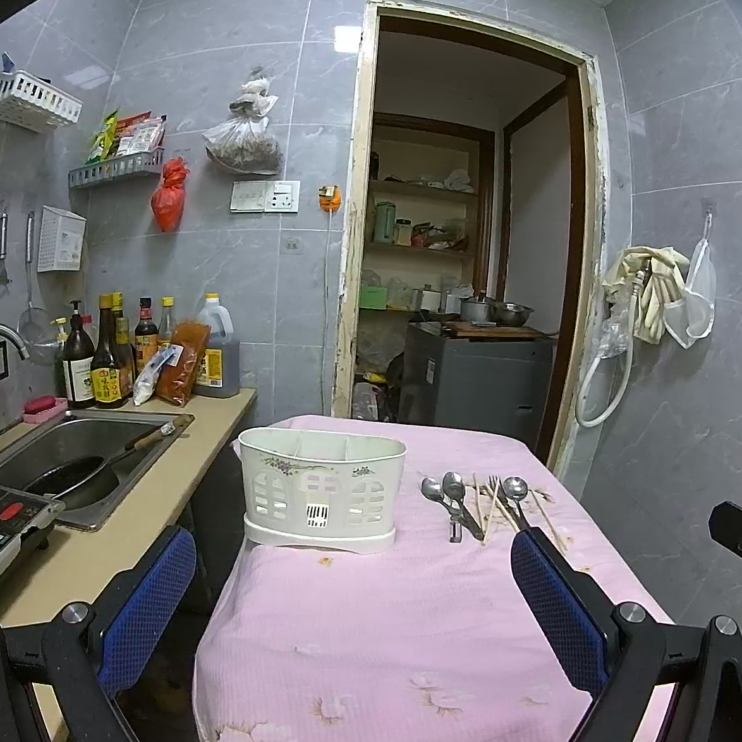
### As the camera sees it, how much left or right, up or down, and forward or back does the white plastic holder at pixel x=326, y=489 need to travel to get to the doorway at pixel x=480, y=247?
right 0.761 m, up 1.074 m, forward 1.595 m

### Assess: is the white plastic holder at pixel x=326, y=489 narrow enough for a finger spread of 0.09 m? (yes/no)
no

